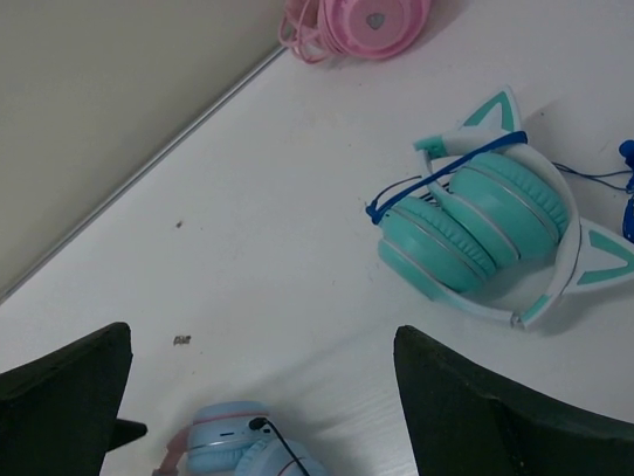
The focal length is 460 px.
Question: Between saying the blue ear cup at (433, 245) is on the photo's right and saying it is on the photo's left, which is the mistake, the second or the first?
Answer: The second

Question: Which side of the image centre is crowded by the blue ear cup, left or right?
Answer: Right

Question: If the camera image were mistakenly flipped horizontally, would the headphones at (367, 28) appear to the right or left of the gripper?
Answer: Left

Question: Leaving out the nearer of the headphones and the blue ear cup to the camera, is the blue ear cup the one left?
Answer: No

Question: Rotating the picture 90 degrees counterclockwise, which would sit farther left, the headphones or the blue ear cup?
Answer: The headphones

Question: With scissors working up from the picture's bottom, which of the blue ear cup or the headphones do they reach first?
Answer: The blue ear cup

